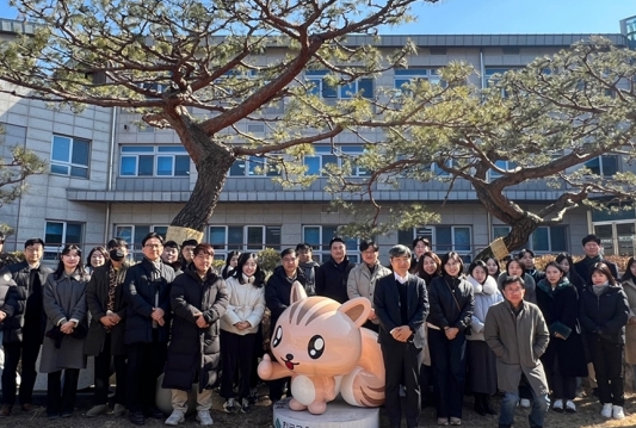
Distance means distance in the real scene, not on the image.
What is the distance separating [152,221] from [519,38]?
14.5 meters

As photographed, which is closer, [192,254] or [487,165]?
[192,254]

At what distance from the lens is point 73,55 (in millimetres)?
6813

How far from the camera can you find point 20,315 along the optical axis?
4.85 m

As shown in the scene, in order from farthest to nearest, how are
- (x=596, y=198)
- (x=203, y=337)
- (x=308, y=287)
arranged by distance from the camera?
(x=596, y=198) → (x=308, y=287) → (x=203, y=337)

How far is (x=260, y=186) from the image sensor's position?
1739 centimetres

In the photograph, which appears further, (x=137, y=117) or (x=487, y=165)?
(x=137, y=117)

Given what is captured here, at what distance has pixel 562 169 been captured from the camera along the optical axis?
8.43m

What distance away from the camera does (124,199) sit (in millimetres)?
17052

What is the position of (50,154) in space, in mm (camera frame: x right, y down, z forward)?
(-8751, -1959, 16597)

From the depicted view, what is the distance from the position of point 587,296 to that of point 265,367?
343 cm

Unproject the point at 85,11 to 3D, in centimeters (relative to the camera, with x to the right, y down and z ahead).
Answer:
(-291, -254, 630)

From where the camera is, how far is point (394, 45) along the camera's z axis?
17.0 metres

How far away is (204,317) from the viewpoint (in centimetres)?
453

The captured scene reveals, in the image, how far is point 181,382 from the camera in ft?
14.6

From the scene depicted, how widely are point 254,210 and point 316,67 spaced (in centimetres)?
1042

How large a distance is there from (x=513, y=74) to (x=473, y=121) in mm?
3152

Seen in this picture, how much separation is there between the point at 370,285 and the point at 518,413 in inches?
78.9

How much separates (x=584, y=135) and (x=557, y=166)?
2.40ft

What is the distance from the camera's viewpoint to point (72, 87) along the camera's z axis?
706 cm

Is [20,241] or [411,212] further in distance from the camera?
[20,241]

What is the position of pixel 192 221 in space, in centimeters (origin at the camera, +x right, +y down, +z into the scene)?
(-175, 10, 708)

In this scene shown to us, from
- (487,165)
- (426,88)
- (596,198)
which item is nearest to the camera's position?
(426,88)
